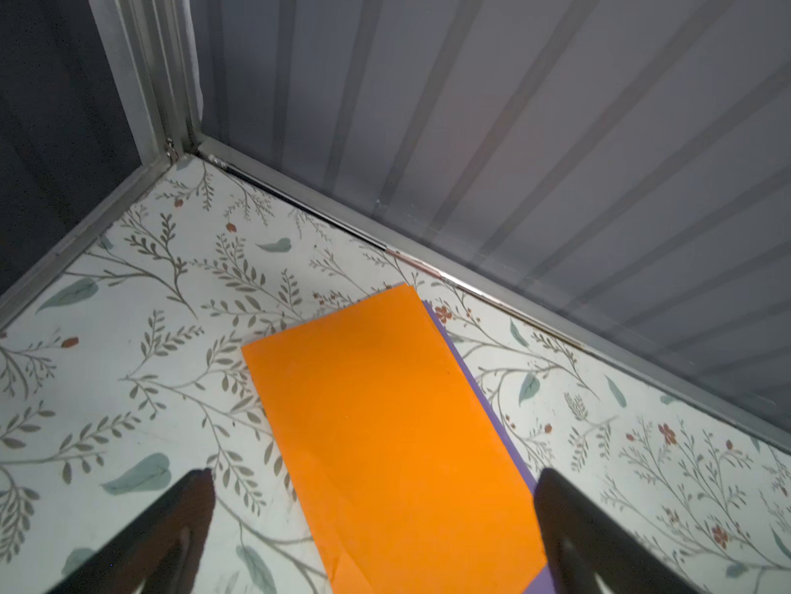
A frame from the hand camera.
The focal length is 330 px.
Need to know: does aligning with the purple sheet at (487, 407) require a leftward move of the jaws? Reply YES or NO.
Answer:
NO
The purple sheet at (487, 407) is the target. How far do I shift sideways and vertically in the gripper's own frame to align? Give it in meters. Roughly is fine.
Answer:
0.10 meters to the right, 0.11 meters down
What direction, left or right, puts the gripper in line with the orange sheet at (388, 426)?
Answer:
right
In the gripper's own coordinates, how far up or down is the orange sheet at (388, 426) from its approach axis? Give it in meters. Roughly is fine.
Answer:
0.10 meters down
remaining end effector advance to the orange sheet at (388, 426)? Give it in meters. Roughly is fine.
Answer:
roughly 0.11 meters
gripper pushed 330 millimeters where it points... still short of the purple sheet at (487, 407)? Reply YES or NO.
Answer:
NO
